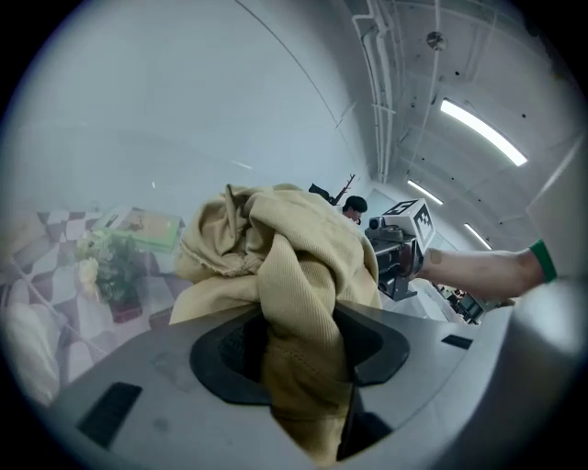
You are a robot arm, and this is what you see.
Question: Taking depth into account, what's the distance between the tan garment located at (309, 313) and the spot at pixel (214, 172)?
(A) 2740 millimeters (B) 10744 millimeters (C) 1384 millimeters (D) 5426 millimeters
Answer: C

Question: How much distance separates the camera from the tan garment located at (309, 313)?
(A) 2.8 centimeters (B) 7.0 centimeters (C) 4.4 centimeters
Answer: B

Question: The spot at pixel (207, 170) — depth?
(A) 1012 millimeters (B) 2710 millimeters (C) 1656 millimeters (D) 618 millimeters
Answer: A

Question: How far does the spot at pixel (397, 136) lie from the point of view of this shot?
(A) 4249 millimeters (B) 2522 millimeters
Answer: B

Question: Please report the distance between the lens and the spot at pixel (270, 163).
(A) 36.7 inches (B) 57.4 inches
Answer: B

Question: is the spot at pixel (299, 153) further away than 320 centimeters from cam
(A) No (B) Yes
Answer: A

